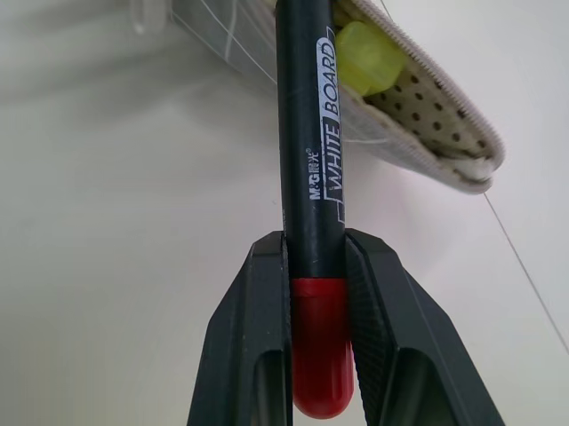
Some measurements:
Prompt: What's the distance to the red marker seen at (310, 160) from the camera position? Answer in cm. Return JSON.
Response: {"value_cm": 9.2}

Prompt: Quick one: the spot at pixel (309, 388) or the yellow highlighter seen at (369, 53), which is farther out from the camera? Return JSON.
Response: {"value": "yellow highlighter seen at (369, 53)"}

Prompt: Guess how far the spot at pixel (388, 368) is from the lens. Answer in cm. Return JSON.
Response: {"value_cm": 6.1}

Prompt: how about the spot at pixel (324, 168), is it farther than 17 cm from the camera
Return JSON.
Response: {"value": false}

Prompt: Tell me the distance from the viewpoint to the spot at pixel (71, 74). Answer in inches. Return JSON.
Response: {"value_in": 6.9}

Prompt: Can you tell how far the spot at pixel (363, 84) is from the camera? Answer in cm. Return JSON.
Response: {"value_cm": 14.2}

